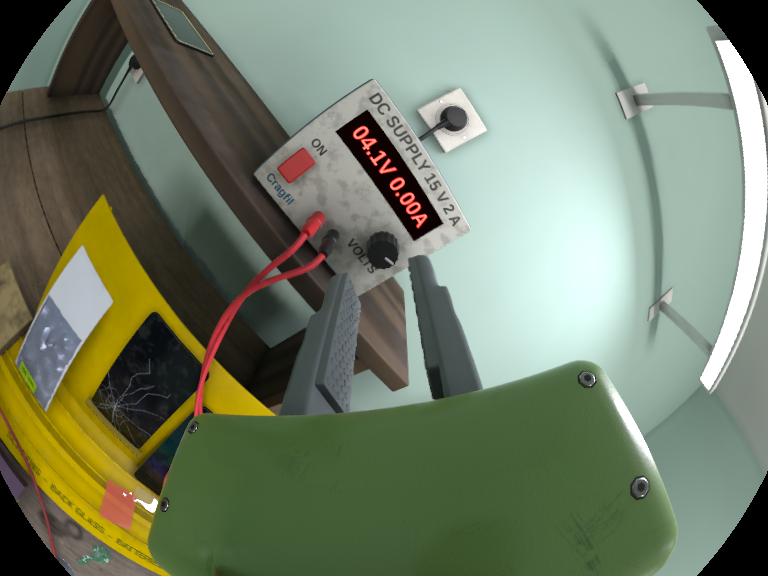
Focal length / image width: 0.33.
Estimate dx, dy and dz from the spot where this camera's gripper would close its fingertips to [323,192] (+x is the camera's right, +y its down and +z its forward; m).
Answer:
(-0.039, -0.052, 0.009)

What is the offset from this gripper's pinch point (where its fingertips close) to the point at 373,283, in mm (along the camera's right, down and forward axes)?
(-7, 7, 46)

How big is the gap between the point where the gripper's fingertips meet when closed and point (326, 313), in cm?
5.4

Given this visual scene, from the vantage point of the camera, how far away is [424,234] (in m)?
0.17

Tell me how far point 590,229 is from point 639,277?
0.22 meters

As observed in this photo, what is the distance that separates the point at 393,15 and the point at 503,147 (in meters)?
0.24

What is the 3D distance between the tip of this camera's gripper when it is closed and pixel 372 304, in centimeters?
9.2

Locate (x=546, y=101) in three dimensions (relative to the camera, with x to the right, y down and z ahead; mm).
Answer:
(230, -264, 243)

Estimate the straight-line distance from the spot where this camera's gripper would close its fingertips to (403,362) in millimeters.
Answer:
115

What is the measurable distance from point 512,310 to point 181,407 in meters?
0.47

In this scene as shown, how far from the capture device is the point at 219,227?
35.3cm

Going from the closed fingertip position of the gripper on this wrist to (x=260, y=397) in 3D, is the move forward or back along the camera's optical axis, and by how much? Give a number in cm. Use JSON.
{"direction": "forward", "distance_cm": 14.7}

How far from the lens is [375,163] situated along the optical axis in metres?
0.15

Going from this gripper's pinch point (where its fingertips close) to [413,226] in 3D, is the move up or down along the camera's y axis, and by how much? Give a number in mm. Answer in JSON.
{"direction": "up", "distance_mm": 31}

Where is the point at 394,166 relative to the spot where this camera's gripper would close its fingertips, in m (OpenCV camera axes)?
(0.007, -0.065, 0.001)

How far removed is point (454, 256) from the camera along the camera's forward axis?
0.36m

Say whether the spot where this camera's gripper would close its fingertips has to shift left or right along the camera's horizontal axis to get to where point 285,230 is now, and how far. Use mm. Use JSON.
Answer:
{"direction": "left", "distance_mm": 66}

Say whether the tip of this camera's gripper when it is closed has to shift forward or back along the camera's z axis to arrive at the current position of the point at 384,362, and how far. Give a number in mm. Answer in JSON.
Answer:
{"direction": "forward", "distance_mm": 53}

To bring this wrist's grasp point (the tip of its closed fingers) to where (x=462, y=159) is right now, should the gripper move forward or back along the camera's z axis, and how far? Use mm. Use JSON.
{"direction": "forward", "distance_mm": 153}

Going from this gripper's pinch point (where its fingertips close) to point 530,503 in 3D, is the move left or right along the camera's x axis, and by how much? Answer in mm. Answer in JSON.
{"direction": "right", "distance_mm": 22}
